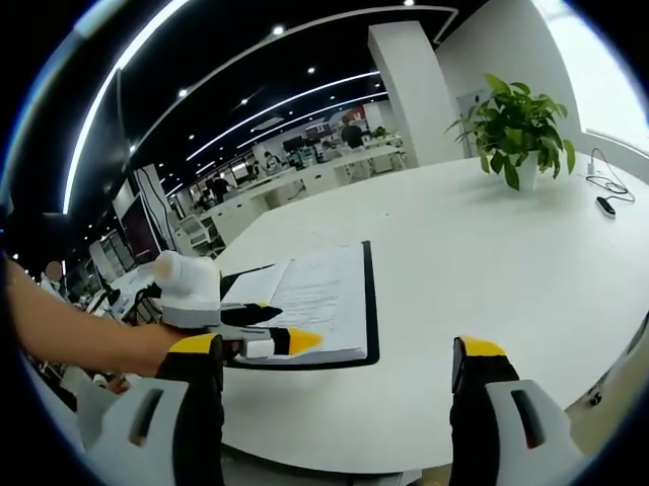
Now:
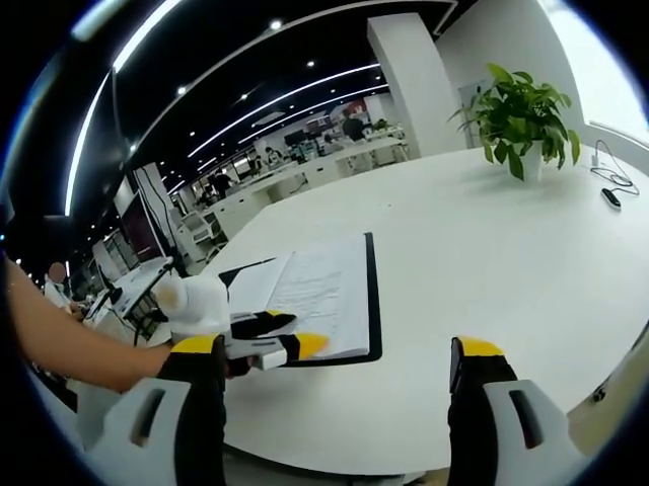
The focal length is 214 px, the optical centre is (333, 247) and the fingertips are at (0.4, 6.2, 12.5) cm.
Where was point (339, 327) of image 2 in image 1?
[337, 332]
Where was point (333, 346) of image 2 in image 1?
[332, 351]
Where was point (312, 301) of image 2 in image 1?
[312, 306]
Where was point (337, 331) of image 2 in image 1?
[336, 336]
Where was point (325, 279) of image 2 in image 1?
[323, 286]
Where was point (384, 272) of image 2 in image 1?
[382, 280]
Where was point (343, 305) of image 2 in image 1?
[341, 310]
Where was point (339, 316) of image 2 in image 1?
[337, 321]
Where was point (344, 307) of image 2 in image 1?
[342, 312]
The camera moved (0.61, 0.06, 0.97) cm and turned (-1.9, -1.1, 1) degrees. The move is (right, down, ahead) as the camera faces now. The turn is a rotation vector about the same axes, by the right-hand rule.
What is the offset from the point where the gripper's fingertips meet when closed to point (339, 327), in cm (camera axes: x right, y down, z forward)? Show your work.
Same point in image 1: (337, 332)
Lens distortion: small
With the camera's turn undone = (337, 332) rotated by (1.9, 1.1, -1) degrees = (342, 324)
Parallax in x = 342 - 339 = 3 px, too small to triangulate
Depth ≈ 27.2 cm
Right of the camera ≈ 0.8 cm
Down from the camera ≈ 10.8 cm
From the fingertips = (right, down, depth) - fingertips = (0.8, 10.8, 27.2) - (0.4, 6.2, 12.5) = (0.4, 4.6, 14.7) cm
Between the fingers? no
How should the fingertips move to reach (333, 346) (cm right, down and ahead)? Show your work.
Same point in image 1: (332, 351)
Lens distortion: small
With the camera's turn undone = (332, 351) rotated by (1.9, 1.1, -1) degrees = (338, 342)
Parallax in x = 338 - 333 = 5 px, too small to triangulate
Depth ≈ 24.8 cm
Right of the camera ≈ 0.0 cm
Down from the camera ≈ 12.5 cm
From the fingertips = (right, down, depth) - fingertips = (0.0, 12.5, 24.8) - (0.4, 6.2, 12.5) = (-0.4, 6.3, 12.3) cm
Between the fingers? no
